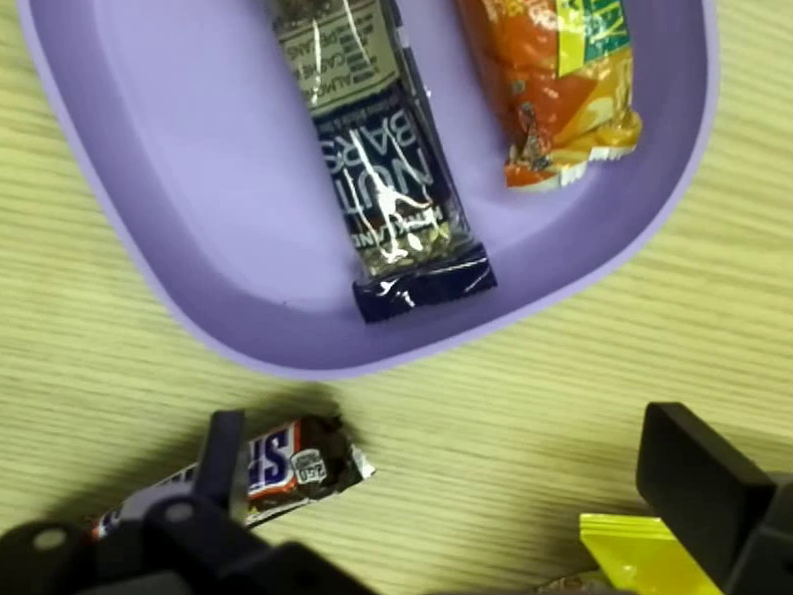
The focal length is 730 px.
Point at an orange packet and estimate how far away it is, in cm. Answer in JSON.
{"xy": [551, 48], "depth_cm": 20.5}
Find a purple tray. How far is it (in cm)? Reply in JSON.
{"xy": [176, 103], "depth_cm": 23.4}
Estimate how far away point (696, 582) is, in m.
0.25
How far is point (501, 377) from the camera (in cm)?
27.7
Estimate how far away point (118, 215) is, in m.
0.22
